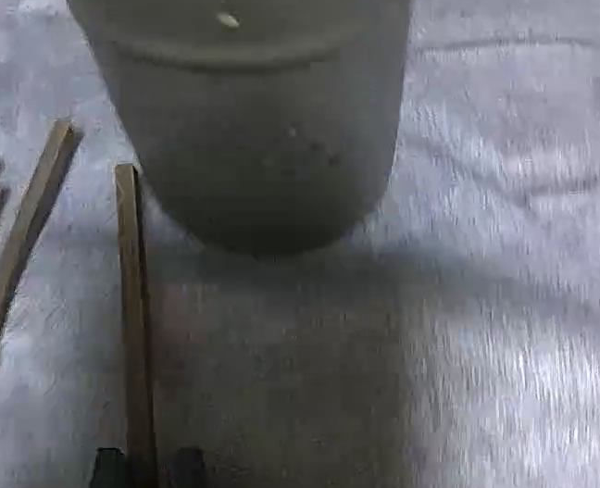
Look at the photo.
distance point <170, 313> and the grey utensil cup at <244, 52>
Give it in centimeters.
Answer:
7.6 cm
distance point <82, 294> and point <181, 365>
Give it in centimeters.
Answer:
3.6 cm
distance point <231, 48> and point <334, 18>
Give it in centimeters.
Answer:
1.9 cm
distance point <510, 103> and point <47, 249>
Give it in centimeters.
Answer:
16.1 cm
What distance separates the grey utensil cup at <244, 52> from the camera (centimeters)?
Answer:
9.5 cm
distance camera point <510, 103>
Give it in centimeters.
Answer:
18.8 cm
